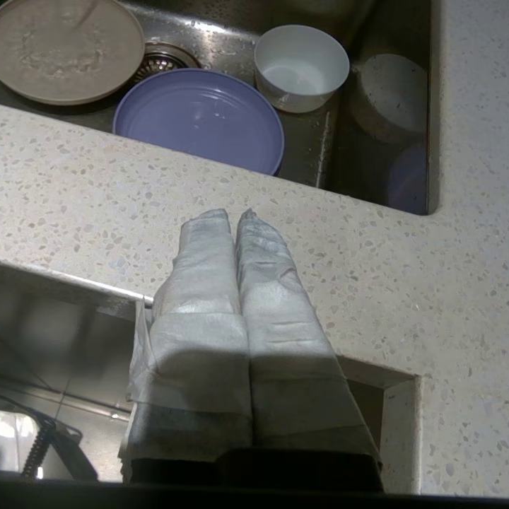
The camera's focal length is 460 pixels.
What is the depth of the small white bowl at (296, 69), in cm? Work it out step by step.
Actual span ≈ 11.3 cm
Edge pixels: (255, 69), (349, 69)
Span in pixels = 349 − 255 = 94 px
Depth = focal length × actual span ÷ span in pixels = 460 × 11.3 ÷ 94 = 55.3 cm
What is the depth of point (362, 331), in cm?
23.8
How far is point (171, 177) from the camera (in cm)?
26.4
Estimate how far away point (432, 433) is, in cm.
21.9
